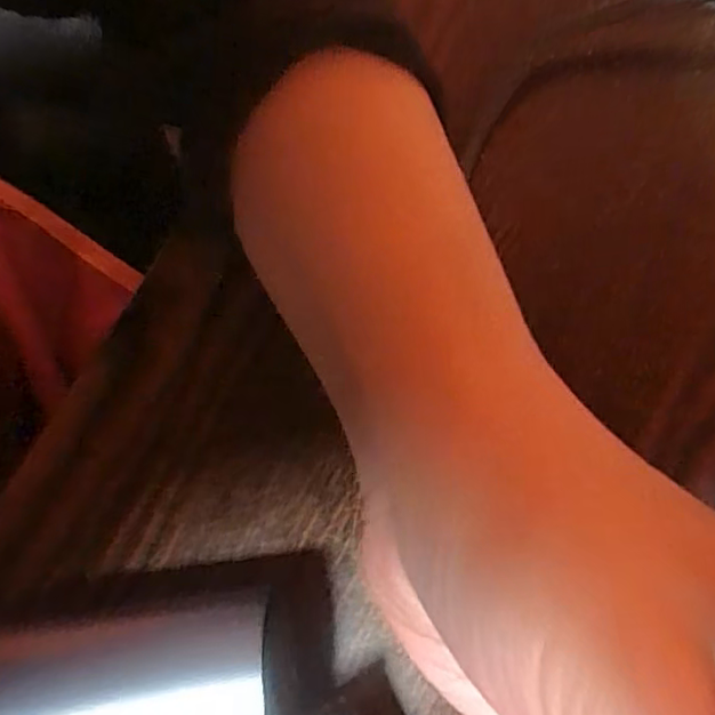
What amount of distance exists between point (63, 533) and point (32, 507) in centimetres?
1.1

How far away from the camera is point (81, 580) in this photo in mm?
193

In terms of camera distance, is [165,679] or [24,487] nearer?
[165,679]

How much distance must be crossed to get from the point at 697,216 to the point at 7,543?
0.216 m

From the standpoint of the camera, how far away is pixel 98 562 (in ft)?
0.638

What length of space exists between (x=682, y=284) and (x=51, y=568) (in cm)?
19.2

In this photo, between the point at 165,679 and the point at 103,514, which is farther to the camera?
the point at 103,514

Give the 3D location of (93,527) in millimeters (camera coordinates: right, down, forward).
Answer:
(-69, 45, 197)

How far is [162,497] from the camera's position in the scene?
196 millimetres

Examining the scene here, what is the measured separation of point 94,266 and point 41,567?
221mm

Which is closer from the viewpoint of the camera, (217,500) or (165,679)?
(165,679)

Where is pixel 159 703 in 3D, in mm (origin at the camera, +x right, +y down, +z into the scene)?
(-42, 75, 159)

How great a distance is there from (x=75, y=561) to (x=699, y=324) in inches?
7.27

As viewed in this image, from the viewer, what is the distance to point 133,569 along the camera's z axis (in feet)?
0.631

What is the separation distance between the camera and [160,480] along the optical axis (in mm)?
197

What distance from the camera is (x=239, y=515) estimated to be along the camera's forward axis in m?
0.195

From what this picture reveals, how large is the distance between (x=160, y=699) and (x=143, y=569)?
40mm

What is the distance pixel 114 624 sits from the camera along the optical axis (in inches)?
6.57

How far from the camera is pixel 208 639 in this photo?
164mm

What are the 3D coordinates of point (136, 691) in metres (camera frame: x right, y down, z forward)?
(-0.047, 0.073, 0.161)

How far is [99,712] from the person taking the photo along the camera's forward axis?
0.525 feet
